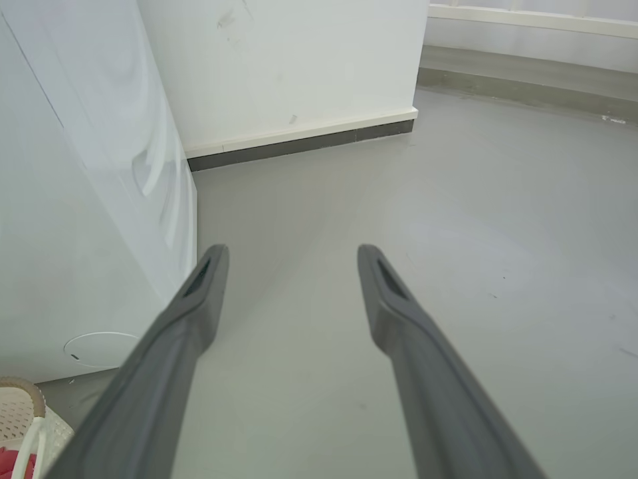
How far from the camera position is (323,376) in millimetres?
535

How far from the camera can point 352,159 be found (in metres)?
0.974

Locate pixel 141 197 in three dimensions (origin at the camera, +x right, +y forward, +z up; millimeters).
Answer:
(-232, 408, 56)

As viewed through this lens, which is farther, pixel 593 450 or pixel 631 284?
pixel 631 284

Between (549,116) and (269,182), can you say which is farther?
(549,116)

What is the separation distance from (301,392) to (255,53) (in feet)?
2.495

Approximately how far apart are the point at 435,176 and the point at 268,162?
47.5cm

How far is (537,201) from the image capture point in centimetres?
83.0

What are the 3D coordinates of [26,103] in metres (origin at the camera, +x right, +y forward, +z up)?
(-0.220, 0.221, 0.103)

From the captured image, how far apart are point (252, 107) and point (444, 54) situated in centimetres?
97.4

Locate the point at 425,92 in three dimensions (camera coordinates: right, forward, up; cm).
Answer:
(40.0, 127.3, 55.9)

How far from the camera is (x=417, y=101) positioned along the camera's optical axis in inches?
48.03

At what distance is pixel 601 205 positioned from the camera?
0.808m

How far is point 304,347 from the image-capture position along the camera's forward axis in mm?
568

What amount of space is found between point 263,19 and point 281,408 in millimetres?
810

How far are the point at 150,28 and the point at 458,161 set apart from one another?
0.851 m

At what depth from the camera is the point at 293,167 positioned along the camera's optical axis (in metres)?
0.955

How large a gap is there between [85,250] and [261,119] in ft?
2.233

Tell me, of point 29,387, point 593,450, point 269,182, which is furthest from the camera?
point 269,182

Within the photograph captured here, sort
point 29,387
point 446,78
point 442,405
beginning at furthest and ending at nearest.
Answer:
point 446,78, point 29,387, point 442,405

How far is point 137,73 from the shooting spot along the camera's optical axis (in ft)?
1.657

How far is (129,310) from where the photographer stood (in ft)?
1.355

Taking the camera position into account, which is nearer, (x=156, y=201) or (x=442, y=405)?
(x=442, y=405)
